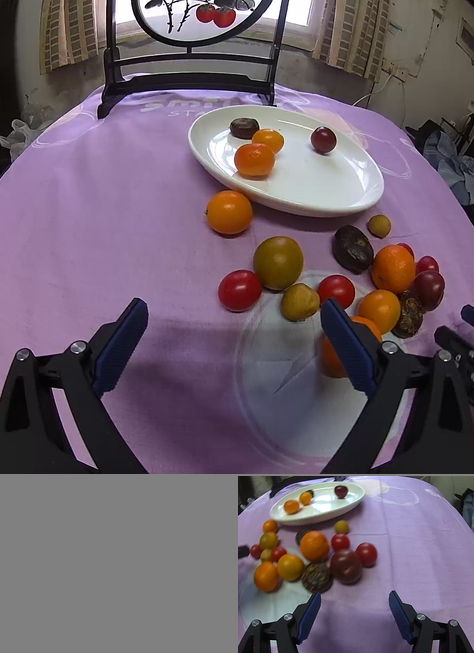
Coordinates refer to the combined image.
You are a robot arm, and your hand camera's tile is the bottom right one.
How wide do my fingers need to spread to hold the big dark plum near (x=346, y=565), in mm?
About 37 mm across.

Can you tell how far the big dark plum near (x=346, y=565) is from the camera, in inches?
Approximately 5.3 in.

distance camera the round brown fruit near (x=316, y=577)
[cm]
Looks like 14.1 cm.

